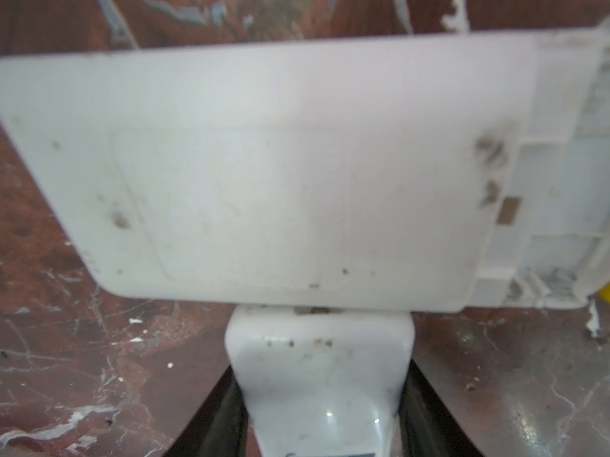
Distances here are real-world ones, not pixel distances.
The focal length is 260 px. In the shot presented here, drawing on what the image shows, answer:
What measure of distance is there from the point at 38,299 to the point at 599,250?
17.4cm

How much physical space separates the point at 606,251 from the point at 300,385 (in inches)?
3.34

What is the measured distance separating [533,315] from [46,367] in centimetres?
20.0

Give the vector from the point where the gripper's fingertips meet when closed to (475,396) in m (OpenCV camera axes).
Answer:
(0.062, 0.014, 0.005)

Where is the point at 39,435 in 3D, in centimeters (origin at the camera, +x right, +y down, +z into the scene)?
(-15.9, 11.7, 17.1)

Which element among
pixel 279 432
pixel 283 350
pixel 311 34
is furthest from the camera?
pixel 279 432

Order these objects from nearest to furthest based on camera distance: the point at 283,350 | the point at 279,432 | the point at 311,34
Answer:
the point at 311,34 → the point at 283,350 → the point at 279,432

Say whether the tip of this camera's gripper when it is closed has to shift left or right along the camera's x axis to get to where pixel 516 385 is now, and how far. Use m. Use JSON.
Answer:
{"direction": "right", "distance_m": 0.075}

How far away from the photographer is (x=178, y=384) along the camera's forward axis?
4.81 inches

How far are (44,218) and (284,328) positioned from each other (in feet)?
0.258

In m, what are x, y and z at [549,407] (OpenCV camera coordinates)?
(0.101, 0.069, 0.097)

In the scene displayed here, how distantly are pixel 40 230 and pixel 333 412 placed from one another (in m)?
0.106

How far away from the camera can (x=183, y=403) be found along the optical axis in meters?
0.130

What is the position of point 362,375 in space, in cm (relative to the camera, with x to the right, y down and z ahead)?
(1.7, 4.0, 7.4)

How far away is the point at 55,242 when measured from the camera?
8.8cm

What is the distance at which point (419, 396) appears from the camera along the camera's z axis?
7.7 centimetres

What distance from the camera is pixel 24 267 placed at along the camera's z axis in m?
0.096

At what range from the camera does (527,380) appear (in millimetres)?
91

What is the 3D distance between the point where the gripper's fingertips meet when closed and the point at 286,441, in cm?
2.6

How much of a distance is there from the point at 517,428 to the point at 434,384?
0.166 feet

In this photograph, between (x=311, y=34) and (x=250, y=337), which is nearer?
(x=311, y=34)

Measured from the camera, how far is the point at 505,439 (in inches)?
4.41

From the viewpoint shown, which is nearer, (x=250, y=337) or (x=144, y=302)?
(x=250, y=337)

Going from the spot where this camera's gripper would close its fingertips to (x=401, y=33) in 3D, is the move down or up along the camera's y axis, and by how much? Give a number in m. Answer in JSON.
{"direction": "up", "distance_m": 0.086}

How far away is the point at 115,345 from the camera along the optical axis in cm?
11.2

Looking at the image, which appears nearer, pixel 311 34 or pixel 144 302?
pixel 311 34

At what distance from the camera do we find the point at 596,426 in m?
0.099
